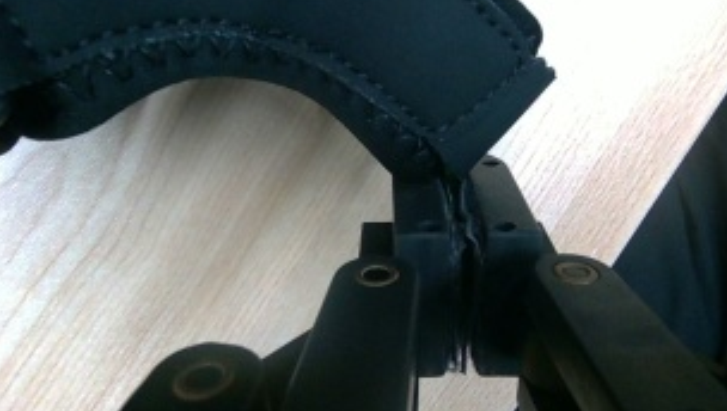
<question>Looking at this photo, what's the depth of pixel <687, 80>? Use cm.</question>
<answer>Approx. 12.8 centimetres</answer>
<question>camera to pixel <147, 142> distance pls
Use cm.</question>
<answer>Approx. 11.3 centimetres</answer>
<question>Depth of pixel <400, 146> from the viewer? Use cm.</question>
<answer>Approx. 8.8 centimetres</answer>
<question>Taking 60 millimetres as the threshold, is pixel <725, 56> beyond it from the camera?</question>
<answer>Yes</answer>
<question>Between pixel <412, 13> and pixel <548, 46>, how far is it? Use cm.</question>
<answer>Approx. 5.1 centimetres</answer>
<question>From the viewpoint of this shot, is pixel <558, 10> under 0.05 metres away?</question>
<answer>No</answer>
